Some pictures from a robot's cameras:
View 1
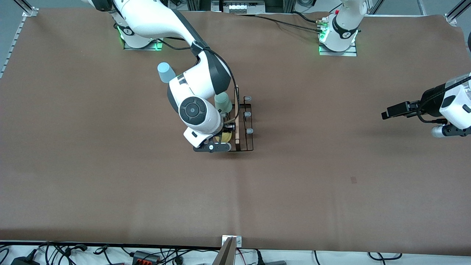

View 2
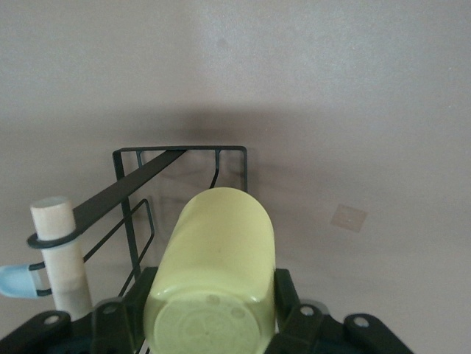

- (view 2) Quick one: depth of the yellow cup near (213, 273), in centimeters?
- approx. 11.4 centimeters
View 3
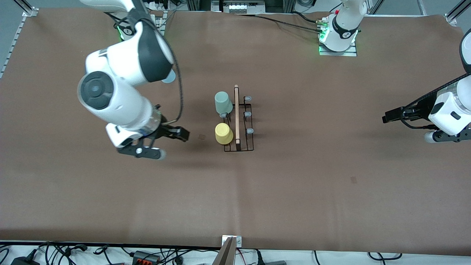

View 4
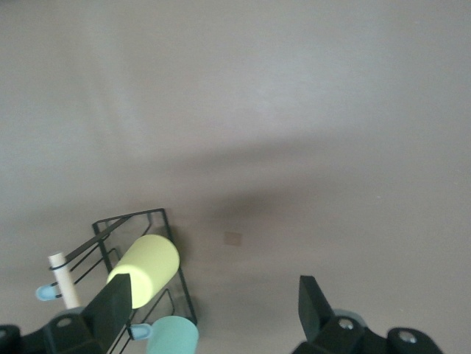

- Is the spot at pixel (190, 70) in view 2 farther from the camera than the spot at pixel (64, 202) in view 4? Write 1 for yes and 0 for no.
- 0
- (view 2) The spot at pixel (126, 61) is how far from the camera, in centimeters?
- approx. 25.8 centimeters
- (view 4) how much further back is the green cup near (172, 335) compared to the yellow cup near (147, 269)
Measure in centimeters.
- approx. 6.6 centimeters
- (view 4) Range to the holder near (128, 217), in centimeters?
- approx. 47.9 centimeters
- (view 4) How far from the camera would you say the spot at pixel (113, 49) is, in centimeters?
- approx. 42.9 centimeters
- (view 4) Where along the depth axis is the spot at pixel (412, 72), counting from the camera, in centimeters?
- approx. 39.3 centimeters
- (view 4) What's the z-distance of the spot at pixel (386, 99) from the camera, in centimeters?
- approx. 40.3 centimeters
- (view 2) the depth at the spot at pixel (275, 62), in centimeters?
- approx. 24.4 centimeters
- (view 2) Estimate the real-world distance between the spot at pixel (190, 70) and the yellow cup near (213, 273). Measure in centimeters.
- approx. 19.7 centimeters
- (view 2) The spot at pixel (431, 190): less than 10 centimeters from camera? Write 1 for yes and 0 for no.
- 0
